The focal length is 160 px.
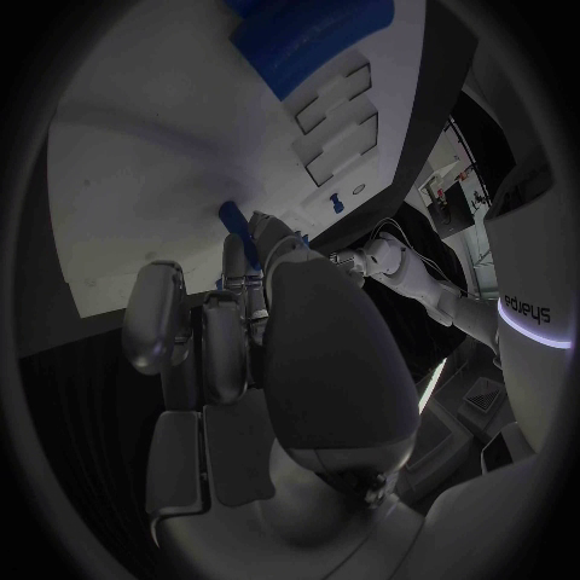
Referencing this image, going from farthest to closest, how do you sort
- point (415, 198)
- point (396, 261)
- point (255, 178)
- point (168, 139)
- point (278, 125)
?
point (415, 198) > point (396, 261) > point (255, 178) > point (278, 125) > point (168, 139)

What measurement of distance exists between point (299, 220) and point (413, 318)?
4.664 feet

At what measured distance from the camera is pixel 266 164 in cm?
11.1

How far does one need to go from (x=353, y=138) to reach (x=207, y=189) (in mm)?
115

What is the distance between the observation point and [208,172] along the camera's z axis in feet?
0.27

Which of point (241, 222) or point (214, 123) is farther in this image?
point (241, 222)

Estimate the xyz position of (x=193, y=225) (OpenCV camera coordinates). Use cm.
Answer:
(-7.3, -4.1, 11.5)

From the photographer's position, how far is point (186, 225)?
109 millimetres

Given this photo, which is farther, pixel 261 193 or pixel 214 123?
pixel 261 193

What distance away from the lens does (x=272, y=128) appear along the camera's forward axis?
0.08m

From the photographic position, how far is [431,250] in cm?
102.6

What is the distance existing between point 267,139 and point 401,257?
0.42 meters

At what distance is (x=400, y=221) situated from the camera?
3.449 ft

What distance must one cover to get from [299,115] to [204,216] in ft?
0.29

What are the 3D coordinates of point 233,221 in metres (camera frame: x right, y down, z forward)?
(-0.039, -0.041, 0.115)

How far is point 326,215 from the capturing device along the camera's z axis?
0.858ft

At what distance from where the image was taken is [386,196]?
32.6 centimetres

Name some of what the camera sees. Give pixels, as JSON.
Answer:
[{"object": "board", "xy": [145, 145]}]
